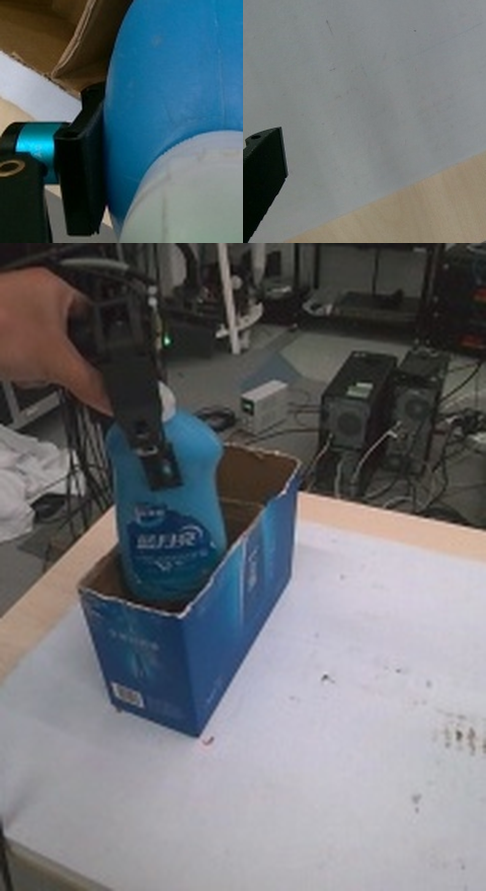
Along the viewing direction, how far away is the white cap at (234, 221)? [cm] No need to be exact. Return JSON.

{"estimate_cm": 5}

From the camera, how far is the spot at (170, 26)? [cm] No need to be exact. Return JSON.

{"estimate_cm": 8}

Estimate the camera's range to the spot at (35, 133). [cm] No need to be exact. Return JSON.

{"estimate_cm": 9}

